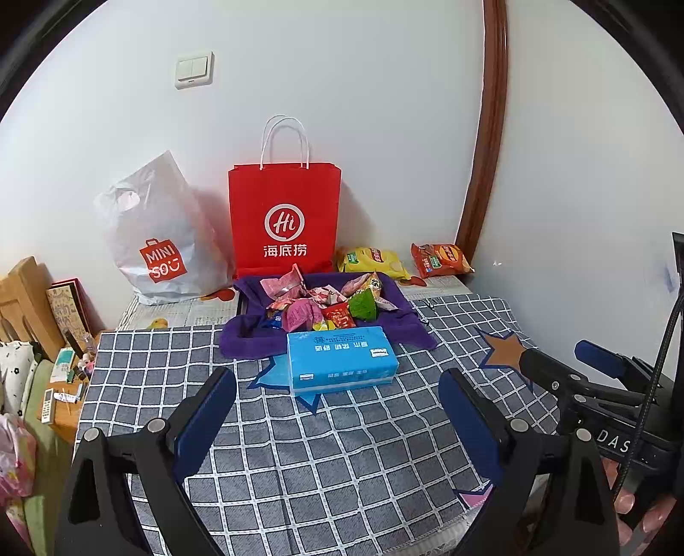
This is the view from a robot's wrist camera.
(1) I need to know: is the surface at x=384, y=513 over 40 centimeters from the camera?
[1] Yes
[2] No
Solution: [2] No
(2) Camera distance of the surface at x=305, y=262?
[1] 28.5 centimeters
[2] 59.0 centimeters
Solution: [2] 59.0 centimeters
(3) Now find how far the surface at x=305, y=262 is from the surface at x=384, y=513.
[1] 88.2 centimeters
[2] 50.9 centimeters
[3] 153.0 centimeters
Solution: [2] 50.9 centimeters
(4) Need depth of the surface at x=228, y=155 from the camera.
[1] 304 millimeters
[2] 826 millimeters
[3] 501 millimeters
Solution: [3] 501 millimeters
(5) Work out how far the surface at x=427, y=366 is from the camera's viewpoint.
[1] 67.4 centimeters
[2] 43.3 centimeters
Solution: [2] 43.3 centimeters
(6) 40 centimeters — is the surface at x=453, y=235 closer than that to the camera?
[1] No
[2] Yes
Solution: [1] No
